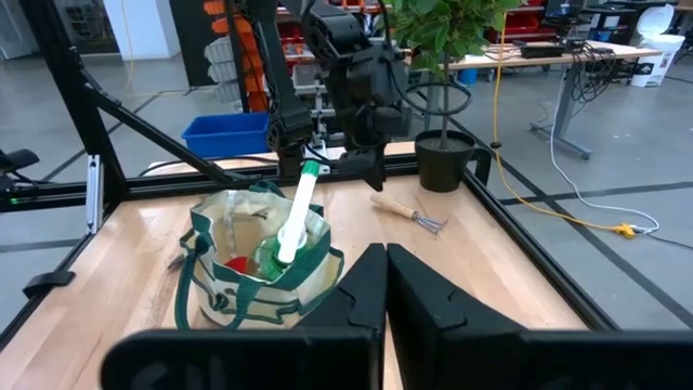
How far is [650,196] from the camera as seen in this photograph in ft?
7.39

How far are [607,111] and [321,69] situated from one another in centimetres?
425.7

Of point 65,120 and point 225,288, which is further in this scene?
point 65,120

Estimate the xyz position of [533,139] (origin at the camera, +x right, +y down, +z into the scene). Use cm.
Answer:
(164.9, -51.6, 311.1)

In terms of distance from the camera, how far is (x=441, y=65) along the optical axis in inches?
23.65

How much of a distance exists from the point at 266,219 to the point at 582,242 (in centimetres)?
199.1

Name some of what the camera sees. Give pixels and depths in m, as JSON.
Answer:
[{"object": "black pot", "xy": [444, 157], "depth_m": 0.669}, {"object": "green spray bottle", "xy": [295, 218], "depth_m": 0.322}]

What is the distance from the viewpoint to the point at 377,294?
7.2 cm

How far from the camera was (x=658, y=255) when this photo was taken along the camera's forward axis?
178.5 centimetres

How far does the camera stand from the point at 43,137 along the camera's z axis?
11.229 ft

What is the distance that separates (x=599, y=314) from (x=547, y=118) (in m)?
3.69

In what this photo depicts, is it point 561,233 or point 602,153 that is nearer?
point 561,233

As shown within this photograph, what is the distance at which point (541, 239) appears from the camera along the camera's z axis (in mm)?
1919

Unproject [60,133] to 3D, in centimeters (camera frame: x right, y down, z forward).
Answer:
(-290.0, -63.8, 349.7)

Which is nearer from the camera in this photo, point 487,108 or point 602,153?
point 602,153

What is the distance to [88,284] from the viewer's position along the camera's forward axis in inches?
20.65

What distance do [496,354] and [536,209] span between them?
95.27 inches

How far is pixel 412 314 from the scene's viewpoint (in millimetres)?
74
